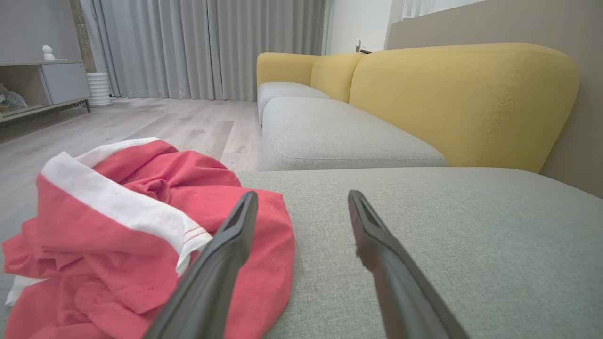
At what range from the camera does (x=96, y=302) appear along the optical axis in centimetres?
13.9

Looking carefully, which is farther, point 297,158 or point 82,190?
point 297,158

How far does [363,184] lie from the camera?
385 mm

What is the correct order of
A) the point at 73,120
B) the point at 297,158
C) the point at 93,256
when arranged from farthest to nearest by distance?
the point at 73,120
the point at 297,158
the point at 93,256

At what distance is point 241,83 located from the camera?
3295 millimetres

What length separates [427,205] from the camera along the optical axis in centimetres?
32.8

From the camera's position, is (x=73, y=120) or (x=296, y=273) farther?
(x=73, y=120)

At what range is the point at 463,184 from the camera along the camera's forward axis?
0.414 m

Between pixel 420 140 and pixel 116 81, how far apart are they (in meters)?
3.786

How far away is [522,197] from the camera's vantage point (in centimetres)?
38.7

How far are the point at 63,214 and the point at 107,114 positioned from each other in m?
2.789

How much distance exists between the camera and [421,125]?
89.9 cm

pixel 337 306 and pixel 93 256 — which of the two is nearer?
pixel 93 256

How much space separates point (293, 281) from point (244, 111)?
8.777ft

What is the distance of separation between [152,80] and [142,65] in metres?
0.203

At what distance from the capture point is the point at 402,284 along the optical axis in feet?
0.219

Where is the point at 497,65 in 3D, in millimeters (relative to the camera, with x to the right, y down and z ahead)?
(555, -326, 629)

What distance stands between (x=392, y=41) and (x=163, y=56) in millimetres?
2878

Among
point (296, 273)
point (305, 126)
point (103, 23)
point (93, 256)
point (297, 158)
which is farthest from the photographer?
point (103, 23)

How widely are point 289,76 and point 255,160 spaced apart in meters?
1.606

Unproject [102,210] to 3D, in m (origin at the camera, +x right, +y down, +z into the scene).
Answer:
(-0.129, 0.020, 0.145)

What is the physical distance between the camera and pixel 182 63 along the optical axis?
3.049m

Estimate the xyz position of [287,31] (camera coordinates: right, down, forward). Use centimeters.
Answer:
(-19.3, -204.0, 312.7)
